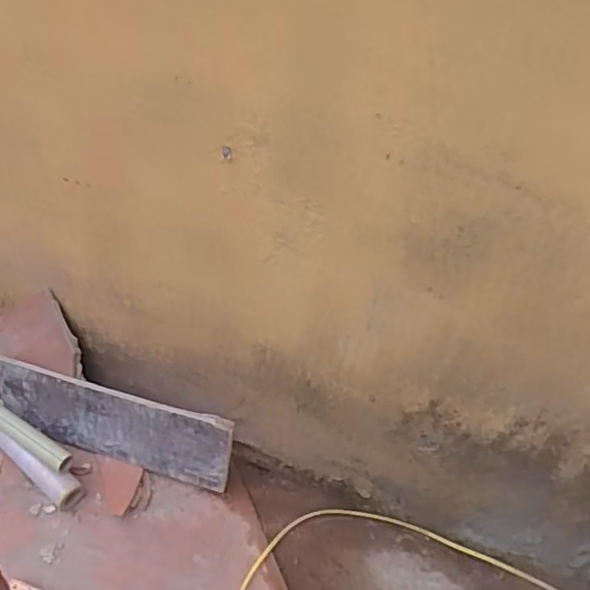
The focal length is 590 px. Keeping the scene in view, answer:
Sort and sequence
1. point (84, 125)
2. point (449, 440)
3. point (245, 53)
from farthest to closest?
point (449, 440) → point (84, 125) → point (245, 53)

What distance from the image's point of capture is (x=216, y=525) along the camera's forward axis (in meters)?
1.449

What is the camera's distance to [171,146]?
1.056 metres

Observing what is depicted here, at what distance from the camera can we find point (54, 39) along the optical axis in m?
1.021

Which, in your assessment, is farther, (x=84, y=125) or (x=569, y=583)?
(x=569, y=583)

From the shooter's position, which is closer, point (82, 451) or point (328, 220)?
point (328, 220)

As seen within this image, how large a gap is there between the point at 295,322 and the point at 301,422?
32.0cm

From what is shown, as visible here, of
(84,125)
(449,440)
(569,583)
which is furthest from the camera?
(569,583)

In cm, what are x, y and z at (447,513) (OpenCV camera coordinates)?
(36.6, 52.4, 140.7)

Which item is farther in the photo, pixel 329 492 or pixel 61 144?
pixel 329 492

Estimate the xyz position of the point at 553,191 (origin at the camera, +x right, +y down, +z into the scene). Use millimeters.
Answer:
(374, -149, 866)

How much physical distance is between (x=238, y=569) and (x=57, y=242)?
2.860 ft

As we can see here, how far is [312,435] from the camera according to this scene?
1.401 meters

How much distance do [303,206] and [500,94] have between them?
35.7 cm

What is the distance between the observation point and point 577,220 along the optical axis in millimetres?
877

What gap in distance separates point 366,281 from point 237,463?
772 millimetres

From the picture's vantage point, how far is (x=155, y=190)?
1.144 m

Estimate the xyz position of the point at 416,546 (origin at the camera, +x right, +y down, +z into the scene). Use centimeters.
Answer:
(30.5, 63.1, 146.7)

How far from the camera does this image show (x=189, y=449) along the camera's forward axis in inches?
56.72

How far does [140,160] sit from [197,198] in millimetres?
129

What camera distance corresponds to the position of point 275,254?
1117mm

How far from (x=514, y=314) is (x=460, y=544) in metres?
0.747

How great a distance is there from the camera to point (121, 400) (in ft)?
4.828
